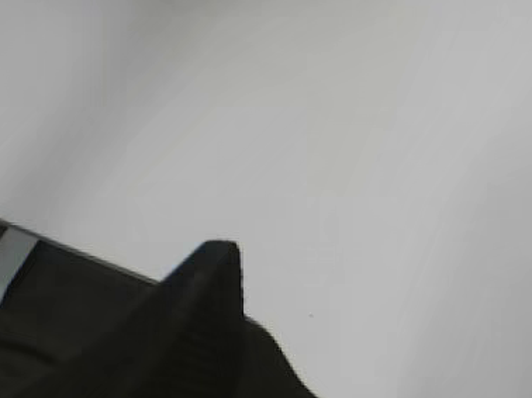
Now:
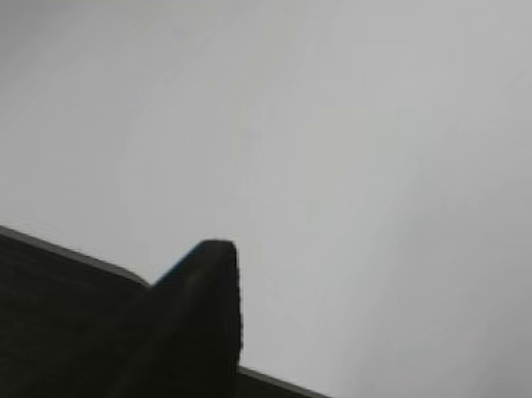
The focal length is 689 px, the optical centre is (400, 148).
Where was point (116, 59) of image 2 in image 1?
[237, 105]
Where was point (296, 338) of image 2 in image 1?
[410, 386]
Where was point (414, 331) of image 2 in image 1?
[525, 384]
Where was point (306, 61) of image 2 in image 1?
[413, 102]
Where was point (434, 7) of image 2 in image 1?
out of view
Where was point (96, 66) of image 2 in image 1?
[219, 112]
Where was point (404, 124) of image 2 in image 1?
[512, 168]
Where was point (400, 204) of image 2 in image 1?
[509, 252]
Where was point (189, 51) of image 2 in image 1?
[303, 95]
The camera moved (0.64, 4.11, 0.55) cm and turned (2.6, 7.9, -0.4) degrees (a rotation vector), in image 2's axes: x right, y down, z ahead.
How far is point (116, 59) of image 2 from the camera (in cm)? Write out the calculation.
Match in image 1: (237, 105)
Lens distortion: small
With the camera's turn undone = (237, 105) rotated by (-2.6, -7.9, 0.4) degrees = (133, 134)
Disparity in y = 134 - 59 = 75 px
Pixels from centre = 134 - 148 = -14 px
Depth = (focal length · move down - pixels from centre · move ahead) / disparity = (689 · 4.11 - (-14) · 0.55) / 75 = (2831.79 - (-7.7)) / 75 = 2839.49 / 75 = 37.9 cm
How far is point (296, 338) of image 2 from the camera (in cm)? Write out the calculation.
Match in image 1: (410, 386)
Lens distortion: small
With the camera's turn undone = (410, 386) rotated by (-2.6, -7.9, 0.4) degrees = (312, 423)
Disparity in y = 423 - 338 = 85 px
Pixels from centre = 423 - 148 = 275 px
Depth = (focal length · move down - pixels from centre · move ahead) / disparity = (689 · 4.11 - 275 · 0.55) / 85 = (2831.79 - 151.25) / 85 = 2680.54 / 85 = 31.5 cm
